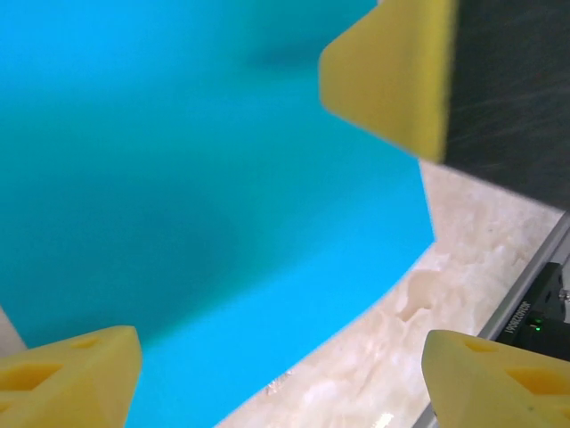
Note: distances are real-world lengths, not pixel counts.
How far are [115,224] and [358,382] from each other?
0.469 ft

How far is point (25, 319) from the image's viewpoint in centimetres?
9.3

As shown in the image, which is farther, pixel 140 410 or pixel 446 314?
pixel 446 314

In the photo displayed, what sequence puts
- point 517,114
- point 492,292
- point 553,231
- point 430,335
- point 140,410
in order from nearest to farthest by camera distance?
point 517,114
point 430,335
point 140,410
point 492,292
point 553,231

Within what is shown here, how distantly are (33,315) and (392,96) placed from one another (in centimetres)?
10.4

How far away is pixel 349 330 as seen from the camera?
173 mm

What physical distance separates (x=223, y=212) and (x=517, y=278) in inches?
11.55

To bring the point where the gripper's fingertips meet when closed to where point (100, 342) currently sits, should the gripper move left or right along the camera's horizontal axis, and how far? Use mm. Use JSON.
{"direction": "left", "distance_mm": 42}

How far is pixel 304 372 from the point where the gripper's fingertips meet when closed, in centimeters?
7.2

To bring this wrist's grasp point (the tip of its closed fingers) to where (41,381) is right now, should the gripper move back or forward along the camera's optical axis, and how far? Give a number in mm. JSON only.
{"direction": "back", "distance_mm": 22}

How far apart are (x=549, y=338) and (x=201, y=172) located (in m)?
0.292

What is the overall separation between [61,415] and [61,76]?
0.083m

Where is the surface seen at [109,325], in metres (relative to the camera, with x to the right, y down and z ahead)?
(-0.052, 0.033, 0.106)

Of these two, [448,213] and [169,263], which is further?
[448,213]

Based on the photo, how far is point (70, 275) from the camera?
3.90 inches

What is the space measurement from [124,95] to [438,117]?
0.291ft

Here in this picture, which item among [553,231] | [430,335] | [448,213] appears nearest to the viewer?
[430,335]

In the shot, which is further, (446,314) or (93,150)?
(446,314)

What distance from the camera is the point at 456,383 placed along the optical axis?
0.078 meters

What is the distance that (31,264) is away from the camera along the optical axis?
9.3 cm

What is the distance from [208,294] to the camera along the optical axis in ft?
0.409

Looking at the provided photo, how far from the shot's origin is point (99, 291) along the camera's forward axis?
104 millimetres

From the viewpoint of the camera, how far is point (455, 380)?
3.07 inches

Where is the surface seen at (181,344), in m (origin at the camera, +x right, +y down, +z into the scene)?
(-0.034, 0.044, 0.120)

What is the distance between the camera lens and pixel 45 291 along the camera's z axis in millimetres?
96

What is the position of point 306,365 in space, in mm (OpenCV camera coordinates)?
(12, 66, 157)

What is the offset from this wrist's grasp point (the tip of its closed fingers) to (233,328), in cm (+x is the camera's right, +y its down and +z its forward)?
(-1.8, 0.8, 3.8)
